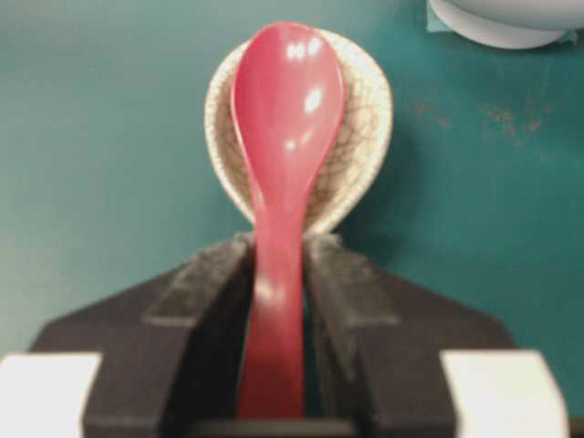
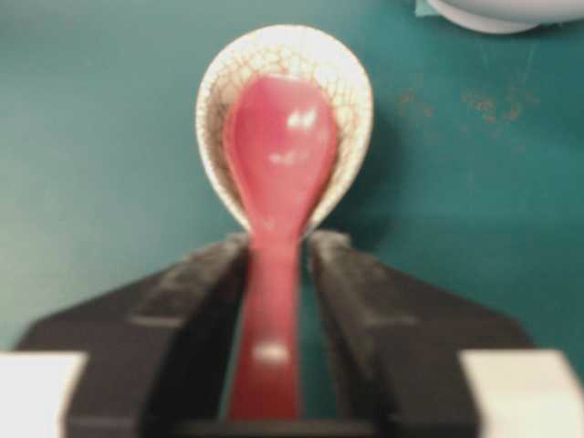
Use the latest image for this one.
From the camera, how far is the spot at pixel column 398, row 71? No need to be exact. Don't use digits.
twenty-five centimetres
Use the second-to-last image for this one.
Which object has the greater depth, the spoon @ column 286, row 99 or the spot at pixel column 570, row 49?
the spot at pixel column 570, row 49
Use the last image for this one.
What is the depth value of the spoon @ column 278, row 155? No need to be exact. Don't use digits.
twenty centimetres
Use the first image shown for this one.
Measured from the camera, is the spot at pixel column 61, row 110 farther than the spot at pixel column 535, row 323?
yep
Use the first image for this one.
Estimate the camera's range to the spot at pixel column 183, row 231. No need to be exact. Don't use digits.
twenty centimetres
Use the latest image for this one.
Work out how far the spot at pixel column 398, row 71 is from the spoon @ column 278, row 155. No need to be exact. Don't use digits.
eight centimetres
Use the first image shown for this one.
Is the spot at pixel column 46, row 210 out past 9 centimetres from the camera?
yep
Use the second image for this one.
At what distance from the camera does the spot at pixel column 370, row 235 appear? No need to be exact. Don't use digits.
twenty-one centimetres
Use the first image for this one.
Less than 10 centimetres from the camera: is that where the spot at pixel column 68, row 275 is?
nope
